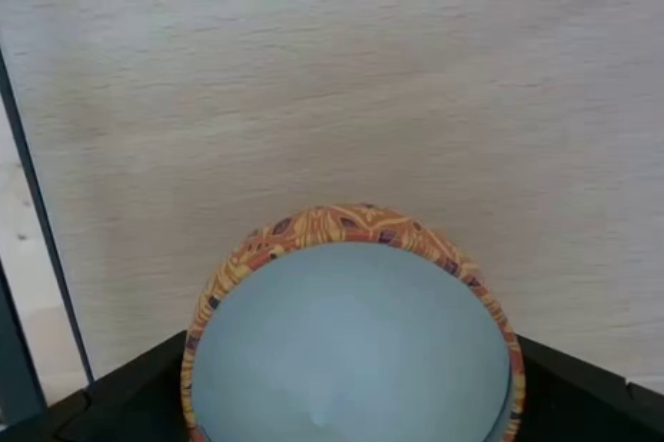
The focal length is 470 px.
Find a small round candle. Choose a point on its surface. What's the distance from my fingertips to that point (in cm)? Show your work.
Where the fingertips would meet: pixel (332, 343), depth ≈ 11.0 cm
Small round candle: pixel (351, 379), depth ≈ 8.4 cm
Ahead = object depth - fingertip depth = 8.4 - 11.0 = -2.6 cm
Right of the fingertips ≈ 0.1 cm
Down from the fingertips ≈ 0.2 cm
Distance = √(ahead² + right² + down²) = √((-2.6)² + 0.1² + 0.2²) = 2.6 cm
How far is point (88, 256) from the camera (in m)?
0.13
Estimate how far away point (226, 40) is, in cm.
10.7
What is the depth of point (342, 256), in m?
0.08
